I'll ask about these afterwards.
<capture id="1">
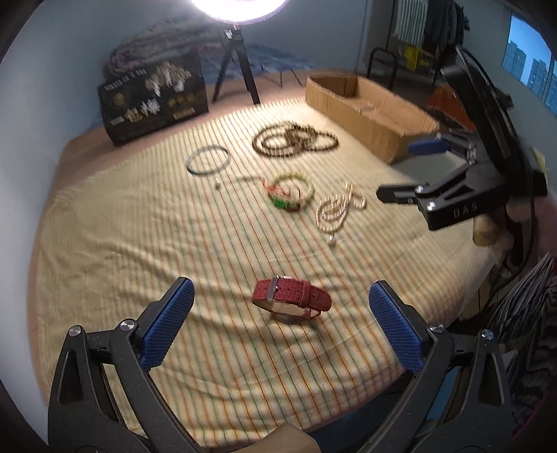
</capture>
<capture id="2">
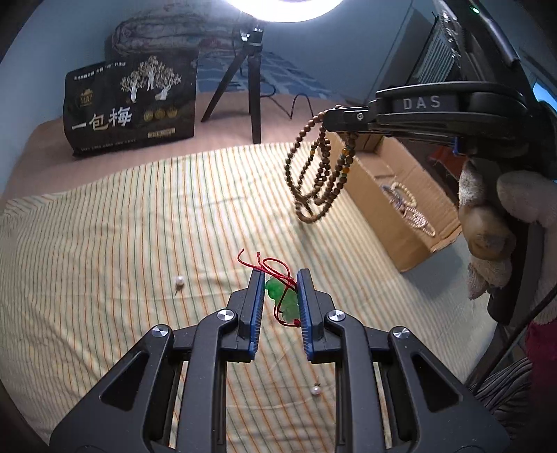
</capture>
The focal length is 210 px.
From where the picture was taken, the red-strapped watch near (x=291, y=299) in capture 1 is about 147 millimeters away.
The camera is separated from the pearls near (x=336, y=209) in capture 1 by 260 millimeters.
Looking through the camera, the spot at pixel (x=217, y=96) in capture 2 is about 339 millimeters away.
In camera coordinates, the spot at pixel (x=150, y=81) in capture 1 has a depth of 316 millimeters.
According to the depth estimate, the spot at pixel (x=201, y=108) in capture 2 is 402 millimeters from the camera.
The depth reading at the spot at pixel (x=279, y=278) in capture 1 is 157 millimeters.
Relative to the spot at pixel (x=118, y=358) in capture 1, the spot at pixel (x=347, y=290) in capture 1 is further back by 157 millimeters.
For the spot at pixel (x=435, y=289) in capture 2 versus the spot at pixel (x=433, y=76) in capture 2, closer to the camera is the spot at pixel (x=435, y=289) in capture 2.
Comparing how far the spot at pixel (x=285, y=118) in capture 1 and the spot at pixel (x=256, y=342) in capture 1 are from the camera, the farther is the spot at pixel (x=285, y=118) in capture 1.
